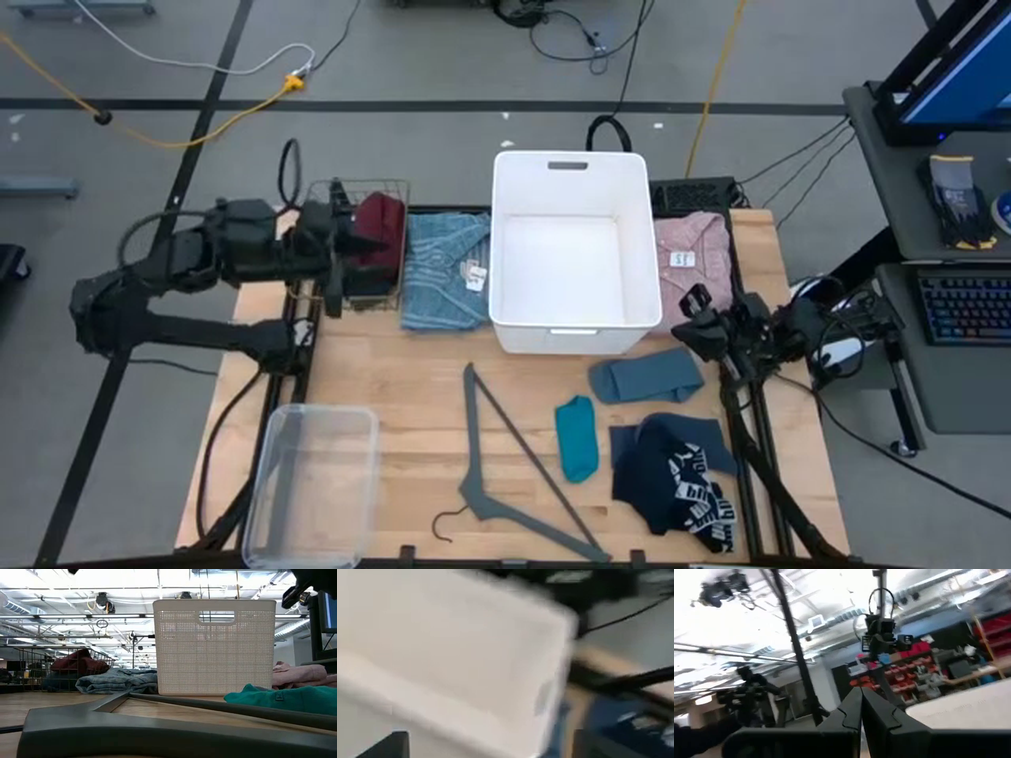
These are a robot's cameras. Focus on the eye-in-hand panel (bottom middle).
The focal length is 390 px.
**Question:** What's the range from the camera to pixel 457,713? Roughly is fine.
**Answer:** I'd say 63 centimeters.

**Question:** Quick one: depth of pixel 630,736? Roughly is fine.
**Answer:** It's 65 centimeters away.

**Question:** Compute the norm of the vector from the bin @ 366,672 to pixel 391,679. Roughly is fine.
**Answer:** Looks like 4 centimeters.

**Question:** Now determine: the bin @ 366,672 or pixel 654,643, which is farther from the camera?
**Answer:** Pixel 654,643 is the more distant one.

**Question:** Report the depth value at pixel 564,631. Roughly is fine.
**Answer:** Its depth is about 52 centimeters.

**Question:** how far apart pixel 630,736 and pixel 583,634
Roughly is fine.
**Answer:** Somewhere around 21 centimeters.

